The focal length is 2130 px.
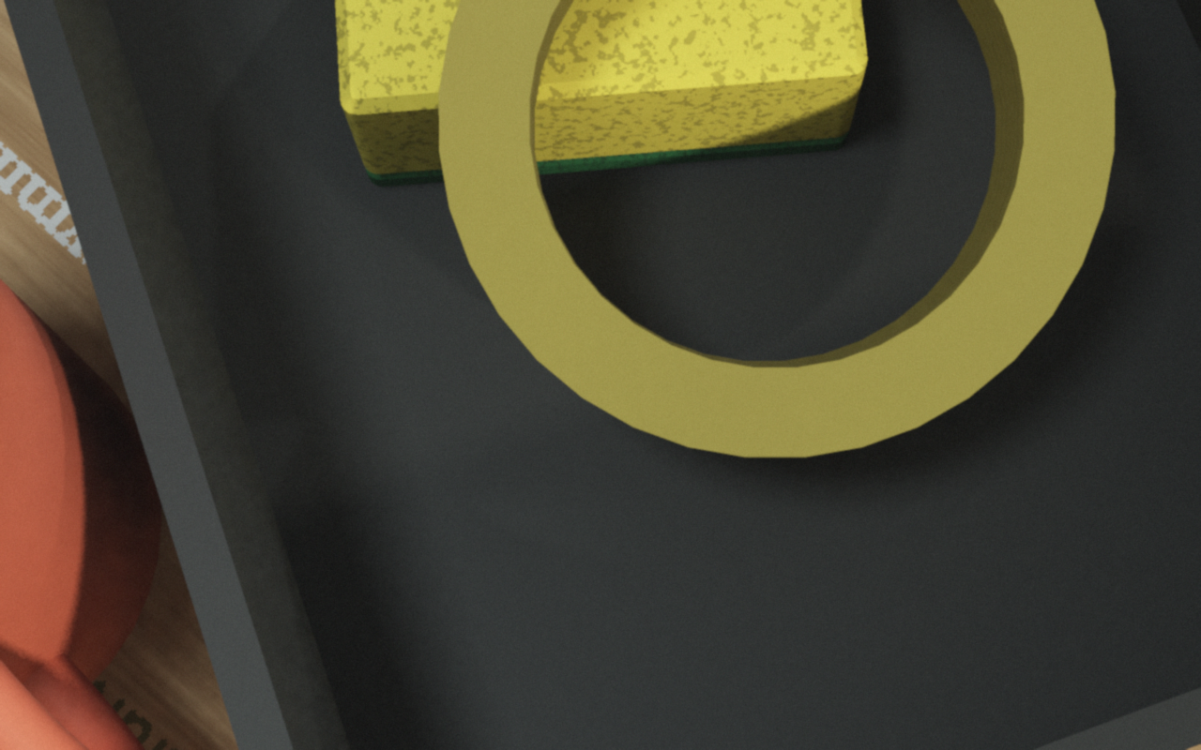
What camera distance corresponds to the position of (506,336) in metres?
0.380

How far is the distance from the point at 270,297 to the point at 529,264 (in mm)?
73

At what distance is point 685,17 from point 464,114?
0.155ft

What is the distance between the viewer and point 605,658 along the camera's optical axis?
36.5 cm

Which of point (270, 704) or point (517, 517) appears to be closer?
point (270, 704)

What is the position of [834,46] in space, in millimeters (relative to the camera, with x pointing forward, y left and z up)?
(350, -38, 54)

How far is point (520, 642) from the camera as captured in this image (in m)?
0.366

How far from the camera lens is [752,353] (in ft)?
1.240

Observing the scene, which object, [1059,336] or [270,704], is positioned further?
[1059,336]

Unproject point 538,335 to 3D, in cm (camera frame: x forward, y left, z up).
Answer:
(32.8, 1.0, 0.6)

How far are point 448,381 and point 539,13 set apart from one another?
0.079 metres

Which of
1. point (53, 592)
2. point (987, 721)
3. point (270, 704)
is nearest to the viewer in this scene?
point (270, 704)

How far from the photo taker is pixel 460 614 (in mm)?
368

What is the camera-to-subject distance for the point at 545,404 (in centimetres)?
37.6

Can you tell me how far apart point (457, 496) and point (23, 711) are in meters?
0.107

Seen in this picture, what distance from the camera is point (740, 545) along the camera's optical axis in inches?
14.55

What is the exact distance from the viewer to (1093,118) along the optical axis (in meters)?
0.326

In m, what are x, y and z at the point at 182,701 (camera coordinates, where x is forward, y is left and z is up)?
(0.368, 0.072, -0.056)

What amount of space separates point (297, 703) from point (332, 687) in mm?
52

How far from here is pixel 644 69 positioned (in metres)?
0.350

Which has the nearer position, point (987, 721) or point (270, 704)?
point (270, 704)

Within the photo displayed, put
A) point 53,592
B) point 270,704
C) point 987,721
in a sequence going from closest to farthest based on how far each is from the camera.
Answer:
point 270,704
point 53,592
point 987,721

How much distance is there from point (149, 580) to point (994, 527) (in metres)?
0.147
